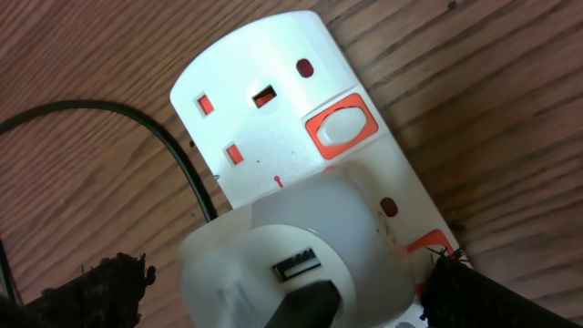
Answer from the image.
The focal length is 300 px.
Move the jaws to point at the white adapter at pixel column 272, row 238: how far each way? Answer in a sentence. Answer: Adjust 4 mm to the left and 22 mm up.
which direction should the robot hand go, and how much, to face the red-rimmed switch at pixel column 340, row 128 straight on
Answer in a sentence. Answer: The move is 17 mm to the right and 40 mm up.
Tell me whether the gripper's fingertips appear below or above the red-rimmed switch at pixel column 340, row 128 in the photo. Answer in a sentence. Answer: The gripper's fingertips appear below the red-rimmed switch at pixel column 340, row 128 in the photo.
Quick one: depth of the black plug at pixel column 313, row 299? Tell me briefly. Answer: Roughly 69 mm from the viewpoint.
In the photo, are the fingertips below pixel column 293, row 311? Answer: No.
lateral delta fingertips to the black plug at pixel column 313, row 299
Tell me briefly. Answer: 6 mm to the right, more or less.
